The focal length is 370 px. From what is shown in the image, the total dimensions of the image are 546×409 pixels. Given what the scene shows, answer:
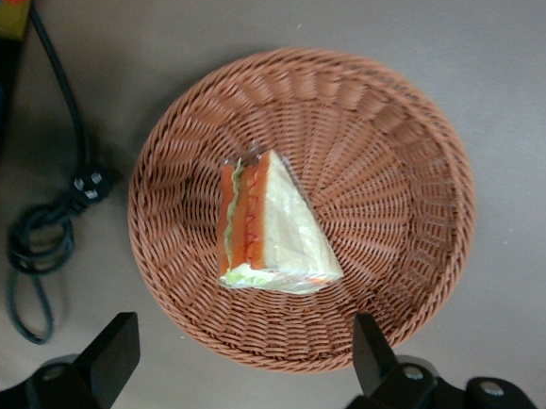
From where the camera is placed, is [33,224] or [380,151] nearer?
[380,151]

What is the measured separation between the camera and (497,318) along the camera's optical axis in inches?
15.47

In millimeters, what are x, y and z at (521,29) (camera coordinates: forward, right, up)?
(306, 211, 149)

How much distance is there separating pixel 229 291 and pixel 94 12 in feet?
0.937

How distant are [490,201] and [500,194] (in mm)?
10

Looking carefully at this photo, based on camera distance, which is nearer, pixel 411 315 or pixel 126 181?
pixel 411 315

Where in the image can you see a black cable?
(43, 243)

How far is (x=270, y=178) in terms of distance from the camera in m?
0.282

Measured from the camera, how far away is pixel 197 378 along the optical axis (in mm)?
429

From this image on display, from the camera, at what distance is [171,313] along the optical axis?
341 mm

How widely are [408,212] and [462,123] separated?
94 mm

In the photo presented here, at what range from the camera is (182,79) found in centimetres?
32.7

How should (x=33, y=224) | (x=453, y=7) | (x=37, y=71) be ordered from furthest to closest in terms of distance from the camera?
(x=33, y=224)
(x=37, y=71)
(x=453, y=7)

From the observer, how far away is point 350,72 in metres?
0.267

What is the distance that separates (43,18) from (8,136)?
0.114 meters

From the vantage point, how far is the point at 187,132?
30.4 cm

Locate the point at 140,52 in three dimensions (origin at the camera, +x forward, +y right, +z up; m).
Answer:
(0.321, -0.116, 0.134)

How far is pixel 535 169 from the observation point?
1.121 ft
